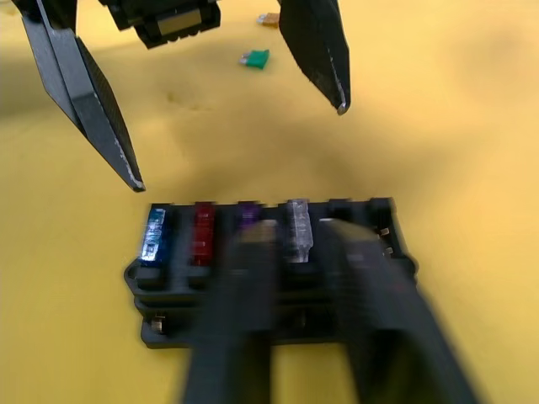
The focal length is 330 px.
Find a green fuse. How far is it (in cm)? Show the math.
Position in the image: (254, 57)
Endpoints: (240, 59), (268, 59)
Apparent size = 268 − 240 = 28 px
Real size ≈ 1.7 cm
Depth = focal length × real size ÷ apparent size = 330 × 1.7 ÷ 28 = 20.0 cm
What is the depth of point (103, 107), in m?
0.103
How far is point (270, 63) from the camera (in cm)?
20.5
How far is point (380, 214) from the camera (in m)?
0.120
